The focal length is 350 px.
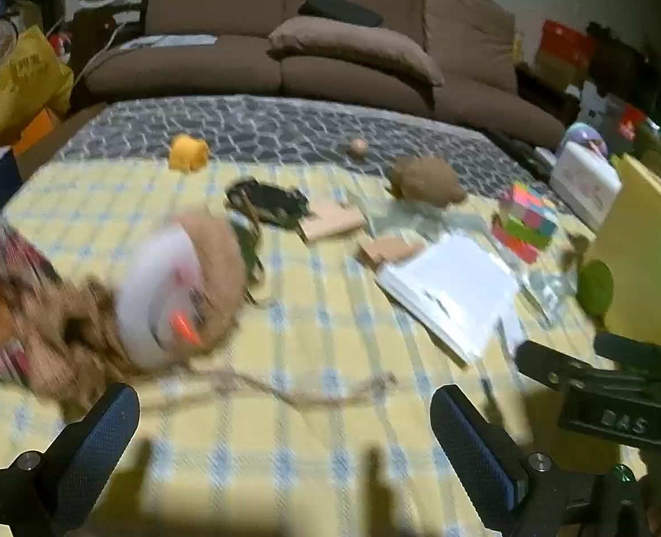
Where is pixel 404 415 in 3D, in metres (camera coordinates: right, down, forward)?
(0.042, 0.079, 0.176)

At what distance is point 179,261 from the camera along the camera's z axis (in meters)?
0.138

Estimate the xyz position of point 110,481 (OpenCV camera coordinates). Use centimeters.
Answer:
(-9.8, 9.8, 11.5)

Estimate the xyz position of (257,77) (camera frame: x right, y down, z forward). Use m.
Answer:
(-0.190, -0.550, 0.880)

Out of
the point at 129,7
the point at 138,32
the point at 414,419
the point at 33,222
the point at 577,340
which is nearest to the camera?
the point at 414,419

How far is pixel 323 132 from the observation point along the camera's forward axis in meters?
0.445

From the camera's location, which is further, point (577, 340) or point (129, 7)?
point (129, 7)

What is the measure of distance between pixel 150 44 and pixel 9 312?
1.088m

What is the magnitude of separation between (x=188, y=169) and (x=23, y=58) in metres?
0.755

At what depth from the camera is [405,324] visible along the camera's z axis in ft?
0.735

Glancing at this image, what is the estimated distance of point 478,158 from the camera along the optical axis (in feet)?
1.710

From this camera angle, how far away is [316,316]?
0.215 metres

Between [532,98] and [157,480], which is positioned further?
[532,98]

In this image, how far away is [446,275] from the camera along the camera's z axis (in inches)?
10.01

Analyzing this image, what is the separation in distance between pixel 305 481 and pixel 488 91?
1.545 metres

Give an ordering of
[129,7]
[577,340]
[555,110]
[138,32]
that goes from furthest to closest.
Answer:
[555,110] > [138,32] > [129,7] > [577,340]

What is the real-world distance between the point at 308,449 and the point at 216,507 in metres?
0.052

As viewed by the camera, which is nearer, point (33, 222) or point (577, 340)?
point (33, 222)

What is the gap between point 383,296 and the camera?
9.38 inches

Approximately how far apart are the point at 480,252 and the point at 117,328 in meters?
0.285

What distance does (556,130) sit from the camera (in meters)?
1.212

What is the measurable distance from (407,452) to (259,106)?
1.622ft

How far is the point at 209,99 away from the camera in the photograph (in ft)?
1.585
